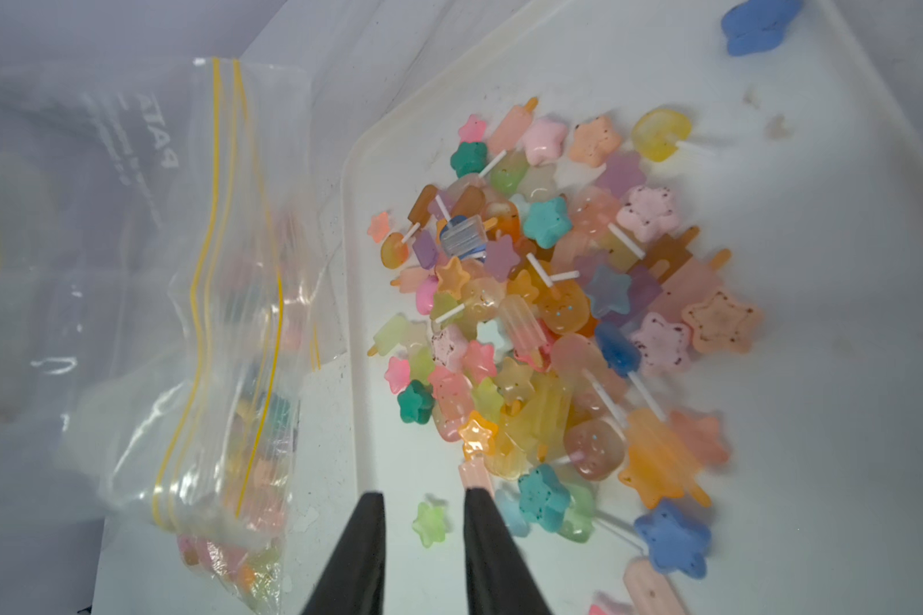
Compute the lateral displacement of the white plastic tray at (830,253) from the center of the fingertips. Right by 0.145 meters
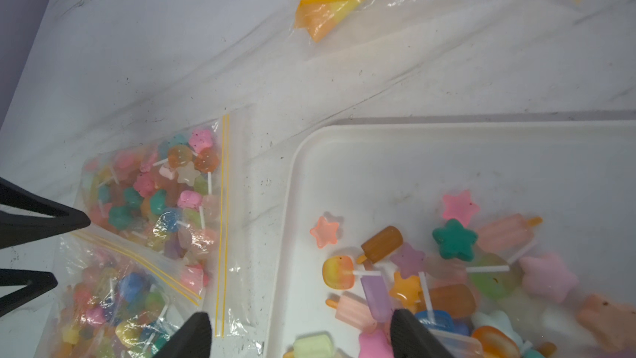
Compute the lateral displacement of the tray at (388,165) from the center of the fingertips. Right by 0.067 meters
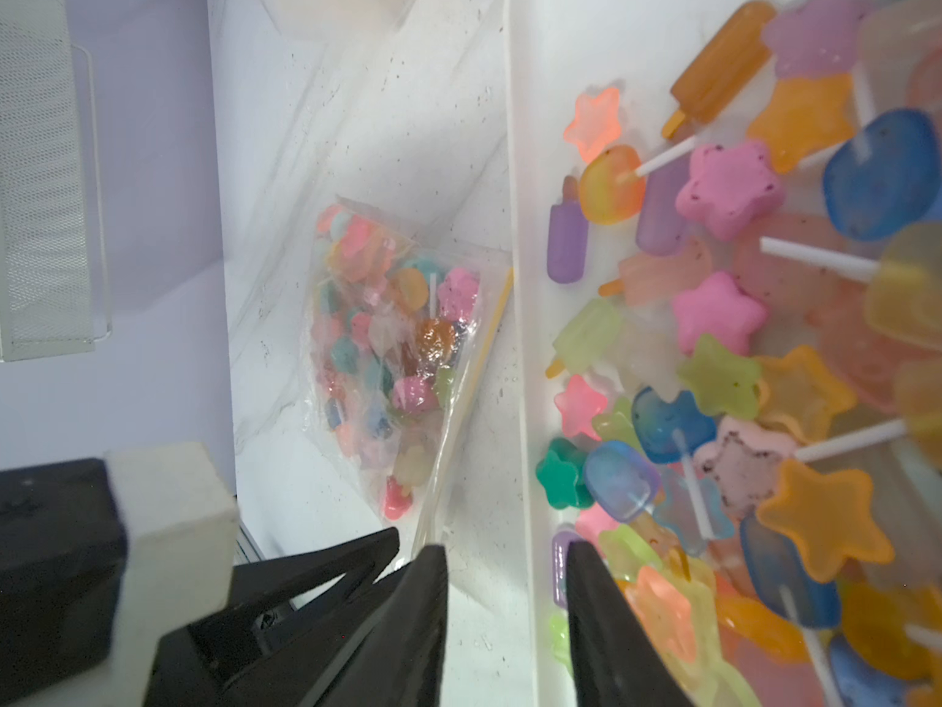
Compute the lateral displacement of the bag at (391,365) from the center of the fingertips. Left by 0.062 meters
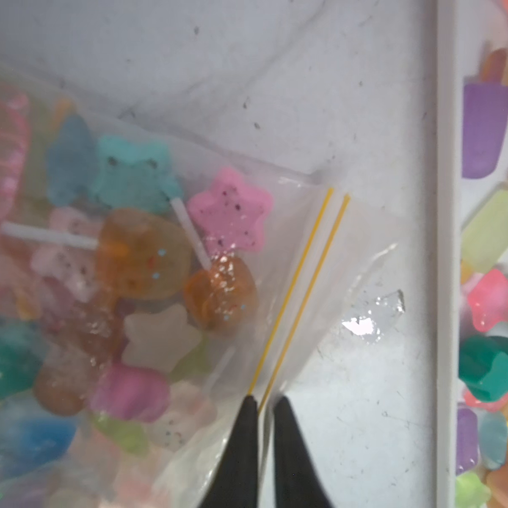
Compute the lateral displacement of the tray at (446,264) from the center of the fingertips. Right by 0.061 meters
